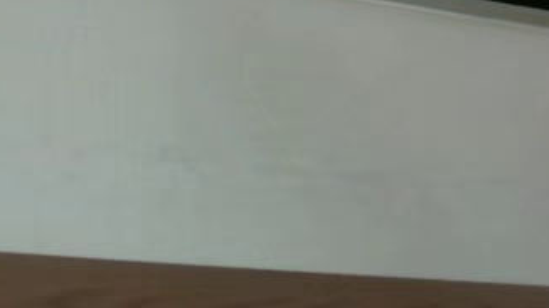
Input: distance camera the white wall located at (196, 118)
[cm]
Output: I'd say 63 cm.
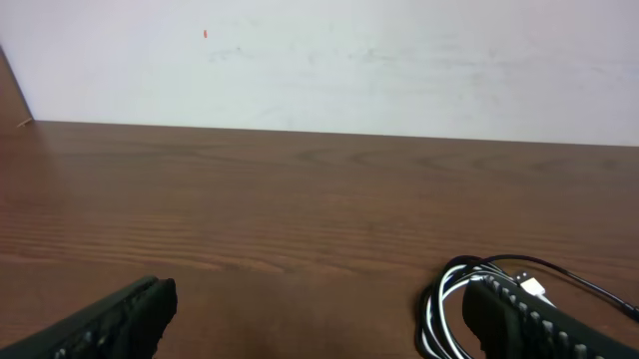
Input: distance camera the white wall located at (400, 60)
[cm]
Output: I'd say 54 cm.
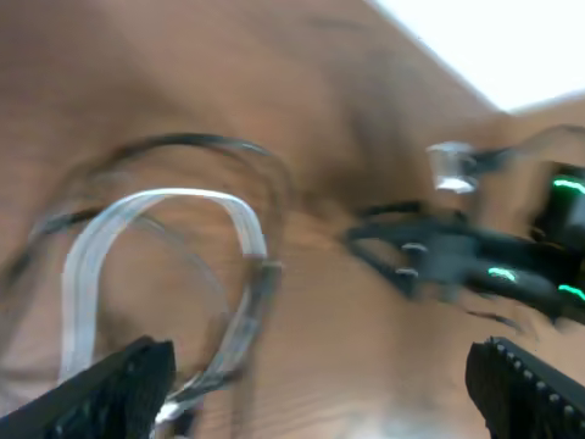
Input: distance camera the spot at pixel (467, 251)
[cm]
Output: I'd say 30 cm.
